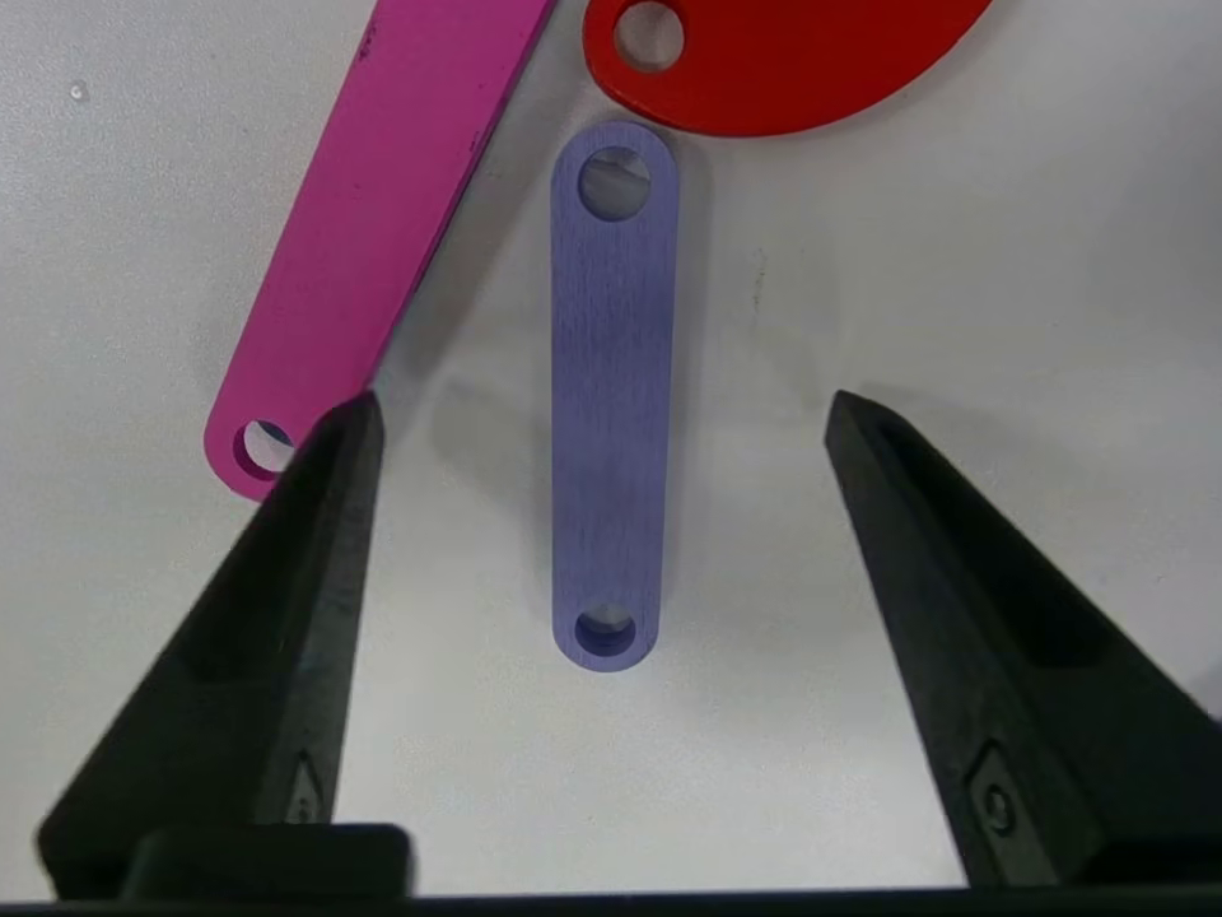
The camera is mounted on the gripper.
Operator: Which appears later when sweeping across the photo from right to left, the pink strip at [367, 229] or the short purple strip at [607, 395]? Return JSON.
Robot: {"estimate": "the pink strip"}
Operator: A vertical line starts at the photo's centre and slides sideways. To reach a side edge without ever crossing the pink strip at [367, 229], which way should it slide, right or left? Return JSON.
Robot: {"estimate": "right"}
